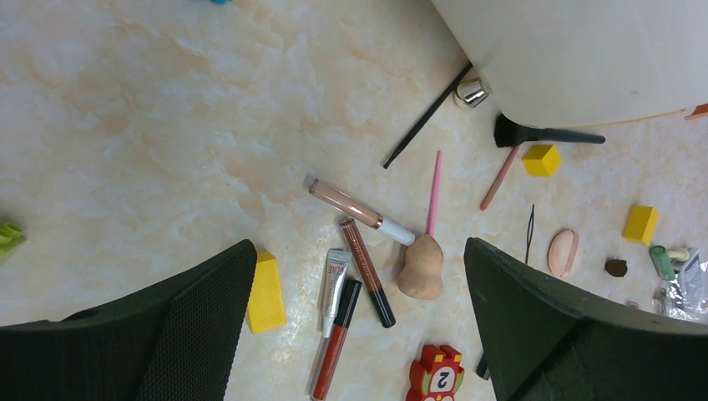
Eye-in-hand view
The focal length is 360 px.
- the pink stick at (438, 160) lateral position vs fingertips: 0.073 metres to the right
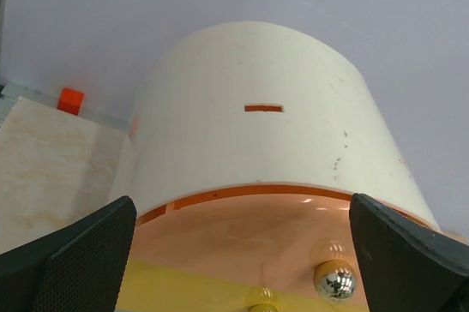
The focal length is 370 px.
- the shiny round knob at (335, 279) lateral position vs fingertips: 0.049 metres to the right
